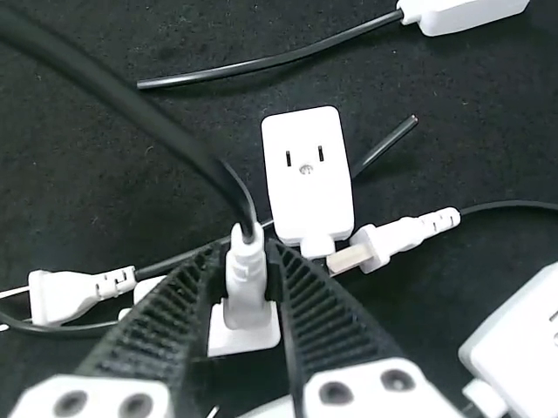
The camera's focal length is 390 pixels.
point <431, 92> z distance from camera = 17 cm.
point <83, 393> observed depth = 7 cm.
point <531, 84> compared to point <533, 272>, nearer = Point <533, 272>.
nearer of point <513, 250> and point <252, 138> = Point <513, 250>.
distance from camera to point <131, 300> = 16 cm.
